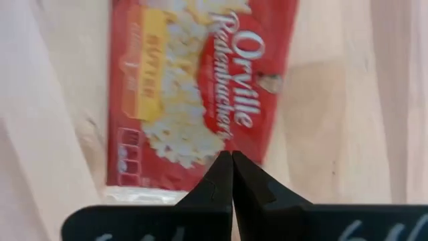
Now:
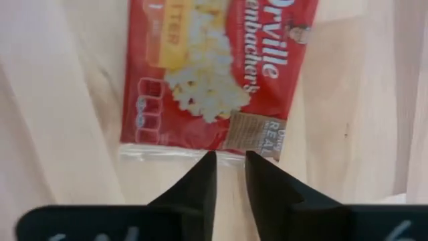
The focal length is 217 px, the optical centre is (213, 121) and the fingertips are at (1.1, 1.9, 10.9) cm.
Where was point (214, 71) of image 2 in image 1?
[187, 121]
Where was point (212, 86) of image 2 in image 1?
[186, 135]
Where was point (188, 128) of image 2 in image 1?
[167, 173]
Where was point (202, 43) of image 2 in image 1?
[175, 95]
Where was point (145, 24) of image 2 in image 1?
[122, 80]
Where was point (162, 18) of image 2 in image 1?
[137, 74]
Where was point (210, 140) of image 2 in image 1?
[189, 182]
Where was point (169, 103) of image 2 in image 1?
[147, 151]
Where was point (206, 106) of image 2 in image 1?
[182, 153]
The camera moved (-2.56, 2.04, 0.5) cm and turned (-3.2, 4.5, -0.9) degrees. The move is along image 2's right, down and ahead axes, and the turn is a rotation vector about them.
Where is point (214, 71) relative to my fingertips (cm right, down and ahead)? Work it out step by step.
In image 1: (187, 121)
Lens distortion: small
Corrected for the turn = (187, 121) rotated by (3.2, -4.5, 0.9) degrees = (170, 108)
Shift in x = 170 - 214 = -44 px
Pixels from centre = 170 - 213 = -43 px
Depth = (focal length * move right - pixels from centre * move ahead) / shift = (217 * (-2.56) - (-43) * 0.5) / (-44) = (-555.52 - (-21.5)) / (-44) = -534.02 / (-44) = 12.1 cm
Right of the camera = (x - centre x) * depth / focal length = (214 - 213) * 12.1 / 217 = 0.1 cm
Down from the camera = (y - centre y) * depth / focal length = (71 - 121) * 12.1 / 217 = -2.8 cm
From the fingertips = (right, down, depth) - fingertips = (0.1, -2.8, 12.1) - (1.1, 1.9, 10.9) = (-1.0, -4.7, 1.2) cm
Is that point where the fingertips would close? no
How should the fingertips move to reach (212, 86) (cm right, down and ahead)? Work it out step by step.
In image 1: (186, 135)
Lens distortion: small
Corrected for the turn = (186, 135) rotated by (3.2, -4.5, 0.9) degrees = (168, 122)
Shift in x = 168 - 212 = -44 px
Pixels from centre = 168 - 213 = -45 px
Depth = (focal length * move right - pixels from centre * move ahead) / shift = (217 * (-2.56) - (-45) * 0.5) / (-44) = (-555.52 - (-22.5)) / (-44) = -533.02 / (-44) = 12.1 cm
Right of the camera = (x - centre x) * depth / focal length = (212 - 213) * 12.1 / 217 = -0.1 cm
Down from the camera = (y - centre y) * depth / focal length = (86 - 121) * 12.1 / 217 = -2.0 cm
From the fingertips = (right, down, depth) - fingertips = (-0.1, -2.0, 12.1) - (1.1, 1.9, 10.9) = (-1.2, -3.9, 1.2) cm
Is that point where the fingertips would close? no
